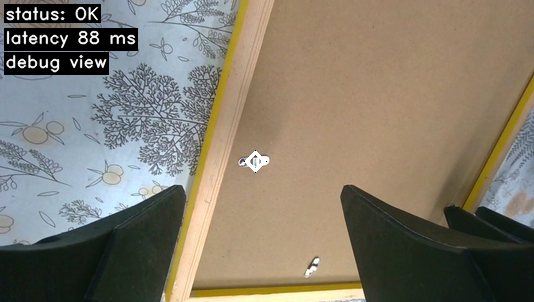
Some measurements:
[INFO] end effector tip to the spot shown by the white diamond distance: 62mm
